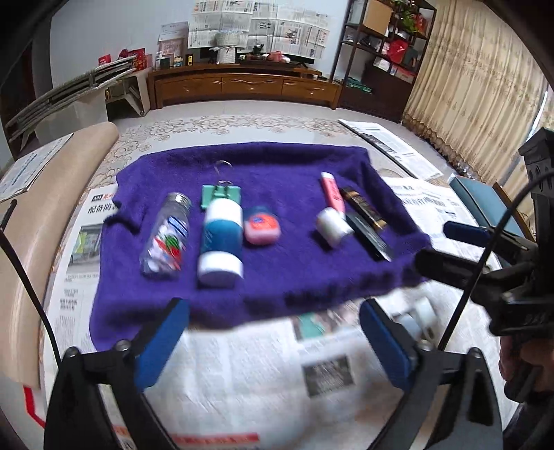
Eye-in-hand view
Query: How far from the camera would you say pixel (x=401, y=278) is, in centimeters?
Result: approximately 19.1 centimetres
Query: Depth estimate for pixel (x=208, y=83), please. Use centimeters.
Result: approximately 141.5 centimetres
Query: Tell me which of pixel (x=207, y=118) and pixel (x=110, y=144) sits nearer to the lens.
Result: pixel (x=110, y=144)
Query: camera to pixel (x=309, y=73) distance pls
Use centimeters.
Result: approximately 151.0 centimetres
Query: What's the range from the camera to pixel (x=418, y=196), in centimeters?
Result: approximately 31.6 centimetres
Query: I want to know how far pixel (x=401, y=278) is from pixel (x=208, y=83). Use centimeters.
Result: approximately 198.8 centimetres
